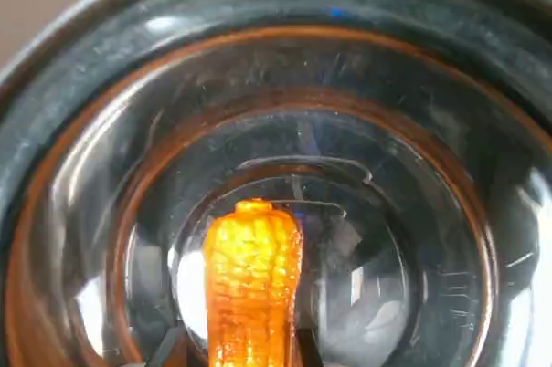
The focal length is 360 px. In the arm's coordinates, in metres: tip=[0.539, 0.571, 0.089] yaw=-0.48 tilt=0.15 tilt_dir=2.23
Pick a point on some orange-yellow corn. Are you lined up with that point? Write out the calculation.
Orange-yellow corn: pixel (250, 308)
Where the gripper would land: (241, 342)
Offset right in the image ≈ 0.006 m
Offset up in the image ≈ 0.018 m
Image right, in the arm's axes = (cos(yaw), sin(yaw)) = (cos(-0.48), sin(-0.48)) = (0.887, -0.462)
Image up, in the arm's axes = (-sin(yaw), cos(yaw)) = (0.462, 0.887)
Move = offset right × image right + offset up × image up = 0.006 × (0.887, -0.462) + 0.018 × (0.462, 0.887) = (0.014, 0.013) m
Goal = tip + move = (0.539, 0.571) + (0.014, 0.013) = (0.553, 0.584) m
Length of the move = √(0.014² + 0.013²) = 0.019 m
Lined up (within 0.02 m)? 0.019 < 0.02, so yes
